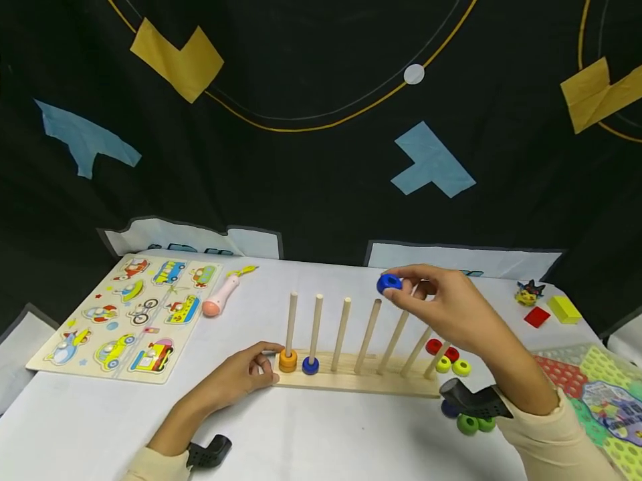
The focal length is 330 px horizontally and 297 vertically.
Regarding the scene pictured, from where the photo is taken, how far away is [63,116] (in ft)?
1.570

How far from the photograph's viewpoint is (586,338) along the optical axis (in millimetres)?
625

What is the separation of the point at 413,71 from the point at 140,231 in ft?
2.016

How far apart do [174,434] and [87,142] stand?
1.614ft

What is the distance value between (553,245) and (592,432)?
0.375 m

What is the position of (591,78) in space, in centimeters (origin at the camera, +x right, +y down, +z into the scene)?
(35.9, -24.0, 42.9)

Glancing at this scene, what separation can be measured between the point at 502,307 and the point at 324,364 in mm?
417

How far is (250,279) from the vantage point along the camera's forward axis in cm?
69.4

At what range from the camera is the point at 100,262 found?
657mm

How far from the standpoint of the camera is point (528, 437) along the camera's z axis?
1.010 ft

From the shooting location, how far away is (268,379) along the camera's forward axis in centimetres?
50.1

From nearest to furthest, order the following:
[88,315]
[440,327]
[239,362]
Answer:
[440,327] < [239,362] < [88,315]

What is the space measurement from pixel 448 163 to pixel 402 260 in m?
0.304

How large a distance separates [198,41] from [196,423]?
580 mm

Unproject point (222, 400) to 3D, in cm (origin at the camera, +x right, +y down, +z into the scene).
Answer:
(-13.0, 23.8, 43.3)

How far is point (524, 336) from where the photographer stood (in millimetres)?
628

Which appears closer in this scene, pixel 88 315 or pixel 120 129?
pixel 120 129

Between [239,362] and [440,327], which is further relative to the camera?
[239,362]

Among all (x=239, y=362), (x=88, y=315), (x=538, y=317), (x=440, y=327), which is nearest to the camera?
(x=440, y=327)

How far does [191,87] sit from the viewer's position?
0.491 meters

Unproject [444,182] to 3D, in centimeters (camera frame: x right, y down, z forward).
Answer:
(21.4, -11.1, 56.3)

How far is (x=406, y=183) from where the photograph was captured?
573 mm
